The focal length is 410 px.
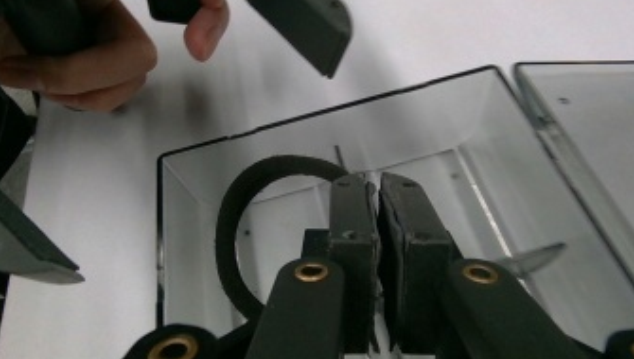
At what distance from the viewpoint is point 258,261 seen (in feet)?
0.54

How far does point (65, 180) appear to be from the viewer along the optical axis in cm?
20.6

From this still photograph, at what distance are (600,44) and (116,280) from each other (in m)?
0.25

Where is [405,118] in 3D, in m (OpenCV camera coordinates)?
(0.033, -0.023, 0.152)

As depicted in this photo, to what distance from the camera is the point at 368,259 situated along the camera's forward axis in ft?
0.23

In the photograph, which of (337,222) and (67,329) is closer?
(337,222)

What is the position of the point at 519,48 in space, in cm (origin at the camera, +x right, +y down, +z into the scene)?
(10.3, -6.7, 20.5)

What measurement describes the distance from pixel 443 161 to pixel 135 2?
22.8 cm

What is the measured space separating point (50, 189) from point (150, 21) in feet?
0.40

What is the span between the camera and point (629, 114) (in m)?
0.17

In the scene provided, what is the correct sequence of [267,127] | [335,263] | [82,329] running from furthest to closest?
[82,329] → [267,127] → [335,263]

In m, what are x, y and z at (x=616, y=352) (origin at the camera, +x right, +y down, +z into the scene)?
(0.039, 0.023, 0.052)

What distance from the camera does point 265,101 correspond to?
0.21 meters

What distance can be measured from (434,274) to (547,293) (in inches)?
3.87

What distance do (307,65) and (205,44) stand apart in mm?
79

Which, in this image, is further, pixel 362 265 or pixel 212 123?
pixel 212 123

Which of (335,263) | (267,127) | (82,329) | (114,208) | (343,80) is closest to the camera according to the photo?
(335,263)

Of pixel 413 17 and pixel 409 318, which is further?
pixel 413 17

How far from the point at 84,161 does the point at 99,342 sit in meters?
0.09

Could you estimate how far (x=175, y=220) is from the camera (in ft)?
0.46

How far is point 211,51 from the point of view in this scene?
15.8cm

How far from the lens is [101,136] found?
217 mm

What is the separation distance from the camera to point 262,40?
0.24m
